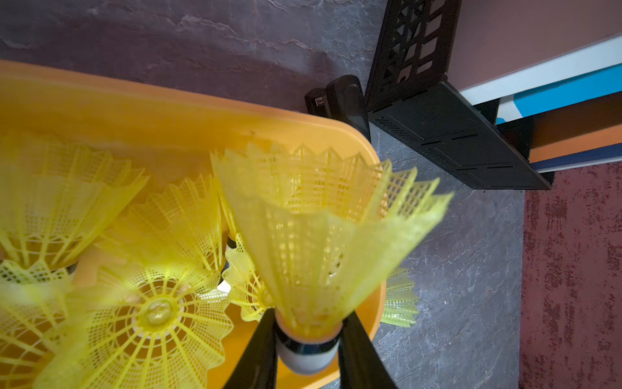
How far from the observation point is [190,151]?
15.8cm

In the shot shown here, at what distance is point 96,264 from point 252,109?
13.0 cm

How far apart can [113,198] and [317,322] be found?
0.365 feet

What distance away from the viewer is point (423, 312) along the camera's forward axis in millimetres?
300

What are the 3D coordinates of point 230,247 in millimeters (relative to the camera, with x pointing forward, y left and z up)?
(156, 55, -36)

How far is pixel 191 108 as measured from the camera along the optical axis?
0.107m

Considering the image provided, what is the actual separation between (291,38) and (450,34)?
13.0 centimetres

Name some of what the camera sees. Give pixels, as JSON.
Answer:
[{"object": "held shuttlecock", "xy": [320, 242]}]

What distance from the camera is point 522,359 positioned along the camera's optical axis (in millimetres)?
505

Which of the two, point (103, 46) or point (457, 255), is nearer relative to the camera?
point (103, 46)

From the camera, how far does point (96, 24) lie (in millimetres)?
137

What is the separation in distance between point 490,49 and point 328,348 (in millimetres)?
217

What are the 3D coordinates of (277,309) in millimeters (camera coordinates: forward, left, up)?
(74, 10, -37)

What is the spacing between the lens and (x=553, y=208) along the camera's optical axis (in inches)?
18.15

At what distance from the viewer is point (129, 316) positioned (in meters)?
0.122

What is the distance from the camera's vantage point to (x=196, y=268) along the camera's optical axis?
13.4 centimetres

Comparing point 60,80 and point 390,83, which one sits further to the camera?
point 390,83

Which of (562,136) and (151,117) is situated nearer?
(151,117)
